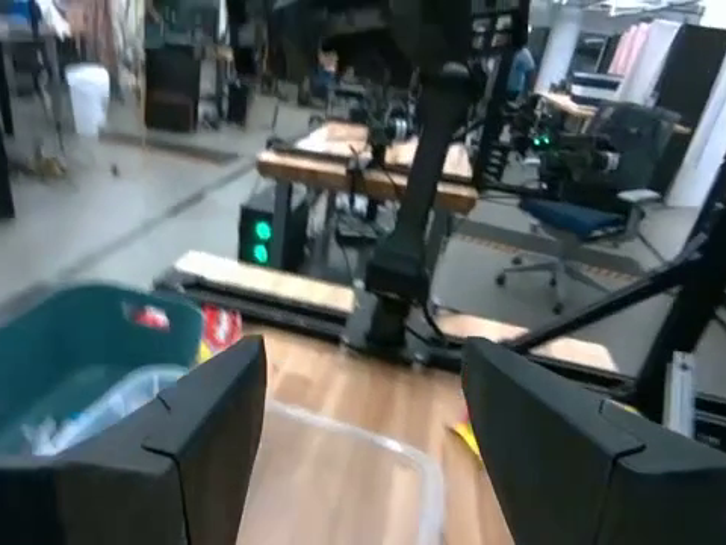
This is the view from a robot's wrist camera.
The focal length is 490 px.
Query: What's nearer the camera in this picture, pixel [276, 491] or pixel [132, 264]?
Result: pixel [276, 491]
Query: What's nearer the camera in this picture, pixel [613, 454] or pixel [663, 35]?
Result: pixel [613, 454]
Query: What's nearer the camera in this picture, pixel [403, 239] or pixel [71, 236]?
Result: pixel [403, 239]
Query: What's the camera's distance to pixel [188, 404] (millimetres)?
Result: approximately 69 mm
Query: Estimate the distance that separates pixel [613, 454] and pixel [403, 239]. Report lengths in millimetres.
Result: approximately 618 mm
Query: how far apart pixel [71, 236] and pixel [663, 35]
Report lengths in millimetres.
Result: approximately 4806 mm
